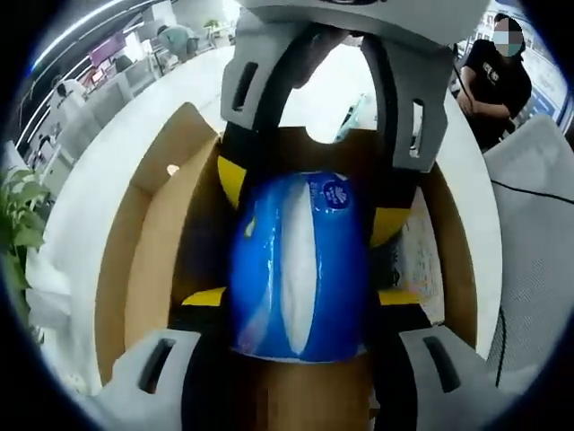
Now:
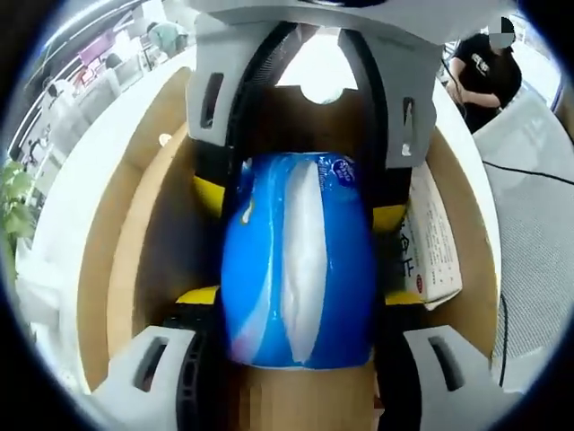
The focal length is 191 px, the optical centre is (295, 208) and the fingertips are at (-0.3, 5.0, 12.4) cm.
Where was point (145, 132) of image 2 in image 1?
[155, 155]
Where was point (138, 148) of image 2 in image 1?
[147, 172]
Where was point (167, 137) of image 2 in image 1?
[175, 168]
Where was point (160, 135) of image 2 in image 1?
[169, 165]
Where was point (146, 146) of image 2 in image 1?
[155, 171]
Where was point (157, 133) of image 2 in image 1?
[167, 160]
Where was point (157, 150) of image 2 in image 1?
[167, 177]
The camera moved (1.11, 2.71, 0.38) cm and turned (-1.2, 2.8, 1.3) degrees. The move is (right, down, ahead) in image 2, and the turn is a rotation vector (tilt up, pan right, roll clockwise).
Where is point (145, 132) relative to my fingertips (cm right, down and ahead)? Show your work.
Same point in image 1: (155, 155)
Lens distortion: too large to triangulate
Depth by eye ≈ 13.3 cm
Right of the camera ≈ -14.7 cm
Down from the camera ≈ -7.4 cm
Offset = (right, down, depth) − fingertips = (-14.7, -7.4, 13.3) − (-0.3, 5.0, 12.4) = (-14.4, -12.4, 0.9) cm
Between the fingers? no
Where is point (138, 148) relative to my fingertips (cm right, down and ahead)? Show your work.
Same point in image 1: (147, 172)
Lens distortion: too large to triangulate
Depth by eye ≈ 14.7 cm
Right of the camera ≈ -17.1 cm
Down from the camera ≈ -6.5 cm
Offset = (right, down, depth) − fingertips = (-17.1, -6.5, 14.7) − (-0.3, 5.0, 12.4) = (-16.8, -11.5, 2.3) cm
Between the fingers? no
